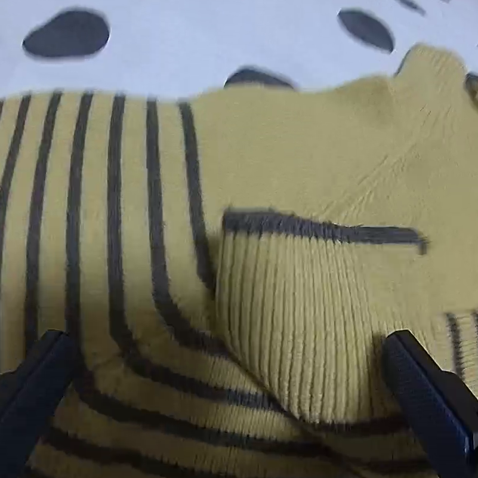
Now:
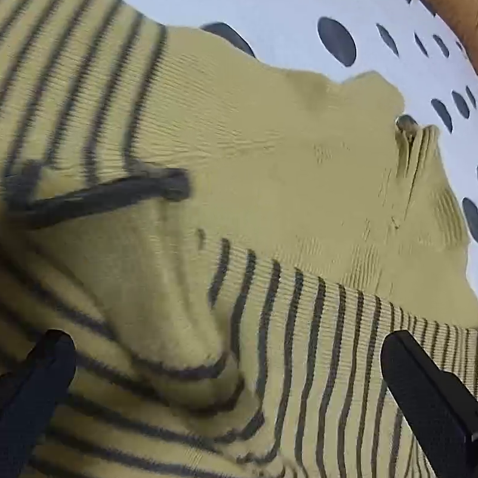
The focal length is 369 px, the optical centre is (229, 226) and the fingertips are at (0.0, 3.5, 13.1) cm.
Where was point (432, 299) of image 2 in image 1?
out of view
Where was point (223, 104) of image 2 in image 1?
[289, 161]
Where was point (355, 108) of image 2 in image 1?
[422, 95]
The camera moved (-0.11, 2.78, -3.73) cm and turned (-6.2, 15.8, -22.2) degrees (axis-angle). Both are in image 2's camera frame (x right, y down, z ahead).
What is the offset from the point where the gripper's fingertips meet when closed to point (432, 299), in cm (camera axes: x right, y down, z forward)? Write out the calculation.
Same point in image 1: out of view, so can't triangulate
Depth by eye ≈ 30.5 cm
Right of the camera ≈ 19.2 cm
Down from the camera ≈ 6.9 cm
From the fingertips = (right, down, depth) - fingertips = (19.2, 6.9, 30.5) - (0.0, 3.5, 13.1) = (19.2, 3.4, 17.4) cm
Would closing now pinch that exact spot? no
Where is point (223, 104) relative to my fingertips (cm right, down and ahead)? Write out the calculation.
Same point in image 1: (289, 161)
Lens distortion: too large to triangulate
Depth by eye ≈ 21.5 cm
Right of the camera ≈ -0.4 cm
Down from the camera ≈ -7.4 cm
From the fingertips = (right, down, depth) - fingertips = (-0.4, -7.4, 21.5) - (0.0, 3.5, 13.1) = (-0.4, -10.9, 8.4) cm
Would closing now pinch that exact spot? no
